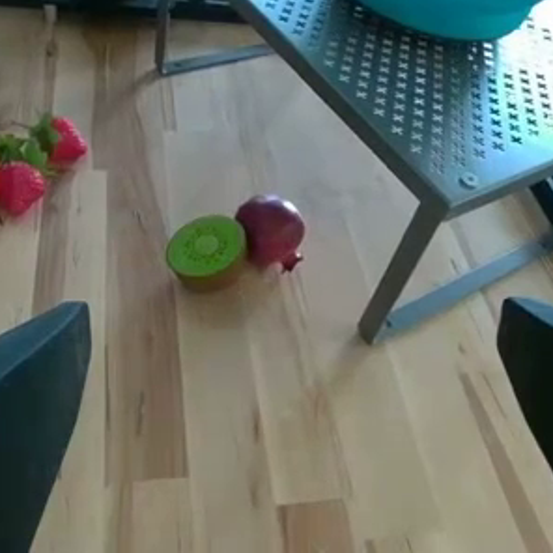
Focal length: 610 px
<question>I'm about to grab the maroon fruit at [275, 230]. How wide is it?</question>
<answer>4.0 centimeters</answer>
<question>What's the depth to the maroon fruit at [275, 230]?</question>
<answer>39.4 centimeters</answer>
